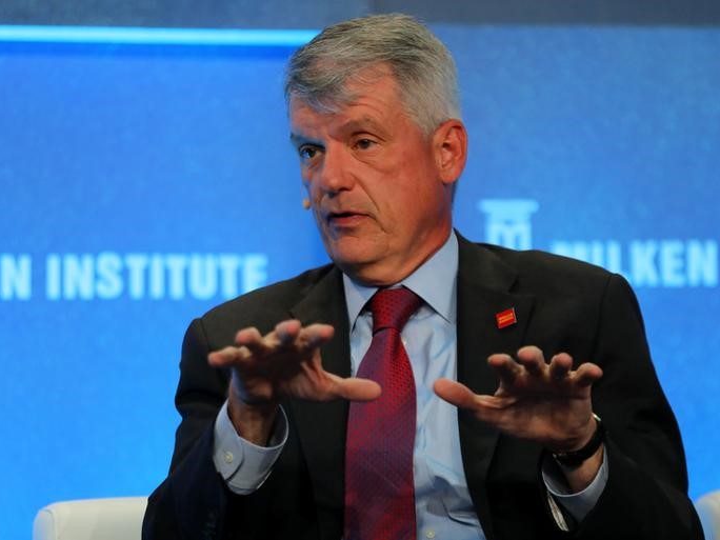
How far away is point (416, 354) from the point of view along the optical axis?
4246mm

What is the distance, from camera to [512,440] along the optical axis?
4.00m

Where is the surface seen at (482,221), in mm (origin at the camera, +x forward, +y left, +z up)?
(6808, -370, 146)

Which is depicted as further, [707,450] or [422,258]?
[707,450]

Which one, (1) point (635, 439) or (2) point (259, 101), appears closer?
(1) point (635, 439)

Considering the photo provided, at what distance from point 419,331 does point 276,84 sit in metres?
2.71

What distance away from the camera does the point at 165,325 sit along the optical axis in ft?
21.9

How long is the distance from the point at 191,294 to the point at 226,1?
89cm

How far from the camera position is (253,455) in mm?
3500

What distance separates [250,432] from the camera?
3489 mm

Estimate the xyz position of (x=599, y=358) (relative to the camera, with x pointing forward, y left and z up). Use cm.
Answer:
(412, -44, -16)

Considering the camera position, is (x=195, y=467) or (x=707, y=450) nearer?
(x=195, y=467)

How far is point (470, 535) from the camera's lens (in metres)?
3.90

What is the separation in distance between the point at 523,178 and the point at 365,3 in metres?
0.72

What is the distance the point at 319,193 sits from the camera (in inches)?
168

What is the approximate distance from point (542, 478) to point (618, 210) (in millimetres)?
3452

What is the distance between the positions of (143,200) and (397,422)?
284 cm

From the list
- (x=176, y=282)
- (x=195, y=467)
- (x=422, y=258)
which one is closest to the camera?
(x=195, y=467)

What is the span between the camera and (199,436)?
13.2 ft

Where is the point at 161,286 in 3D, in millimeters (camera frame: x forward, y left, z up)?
(6681, 587, -50)

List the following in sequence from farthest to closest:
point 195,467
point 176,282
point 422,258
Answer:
point 176,282 → point 422,258 → point 195,467

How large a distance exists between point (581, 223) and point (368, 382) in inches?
151

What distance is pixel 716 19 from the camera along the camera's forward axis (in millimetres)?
7131
